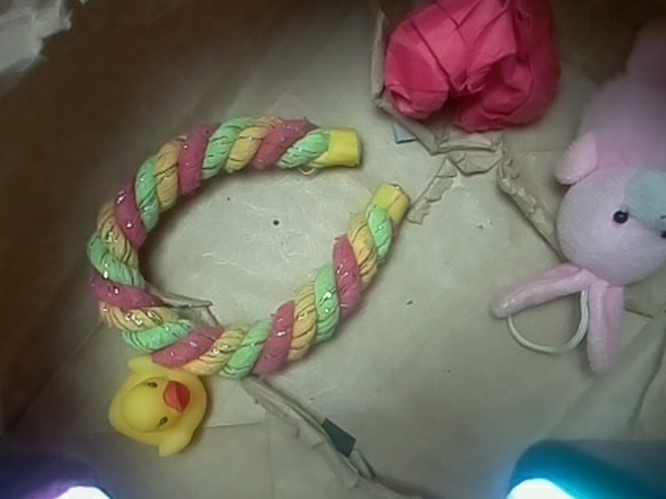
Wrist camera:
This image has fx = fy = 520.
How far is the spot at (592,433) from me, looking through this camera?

About 17.3 centimeters

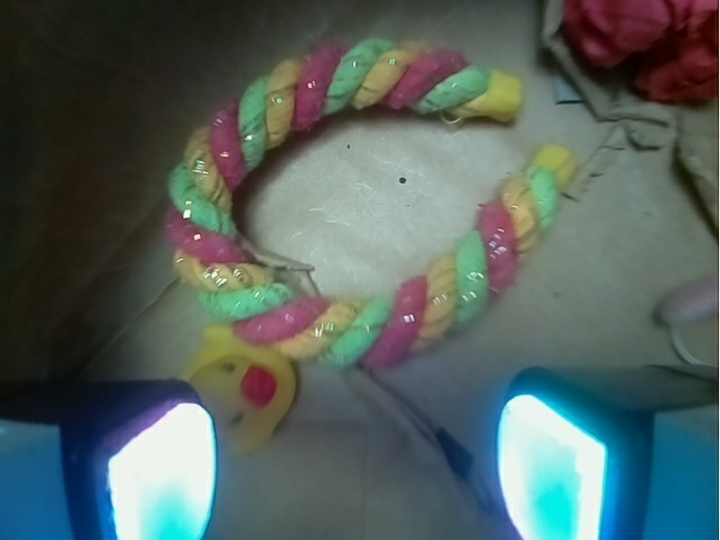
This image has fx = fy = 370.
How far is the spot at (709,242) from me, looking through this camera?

About 9.7 centimeters

